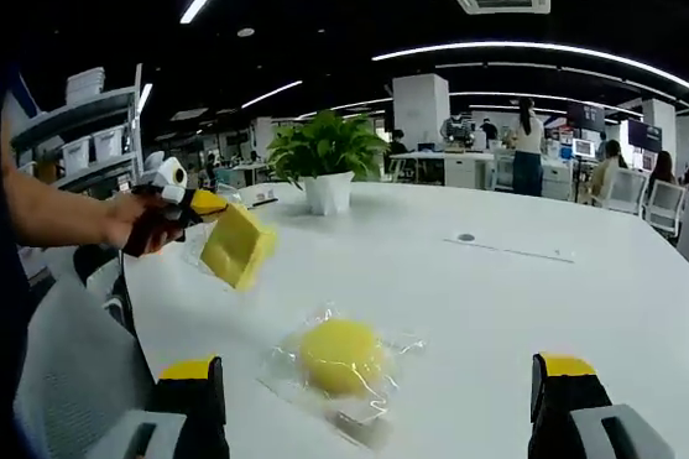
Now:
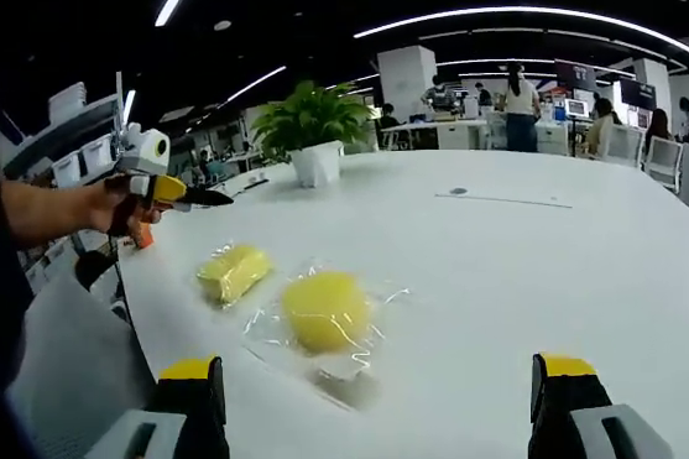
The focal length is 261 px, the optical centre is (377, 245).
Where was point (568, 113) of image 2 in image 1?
[574, 152]
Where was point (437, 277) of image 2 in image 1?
[444, 329]
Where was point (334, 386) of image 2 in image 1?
[352, 428]
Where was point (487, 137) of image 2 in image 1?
[493, 173]
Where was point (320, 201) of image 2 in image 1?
[331, 233]
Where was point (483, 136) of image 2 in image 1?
[489, 171]
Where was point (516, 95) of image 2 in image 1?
[526, 134]
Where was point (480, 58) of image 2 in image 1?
[492, 91]
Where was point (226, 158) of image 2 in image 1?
[233, 165]
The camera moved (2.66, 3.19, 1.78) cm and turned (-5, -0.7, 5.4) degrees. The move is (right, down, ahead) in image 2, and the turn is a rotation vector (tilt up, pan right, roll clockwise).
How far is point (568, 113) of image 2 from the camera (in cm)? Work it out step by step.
In image 1: (574, 152)
Lens distortion: too large to triangulate
Depth by eye ≈ 216.0 cm
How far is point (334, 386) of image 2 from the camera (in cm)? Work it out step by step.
In image 1: (352, 428)
Lens distortion: too large to triangulate
Depth by eye ≈ 18.4 cm
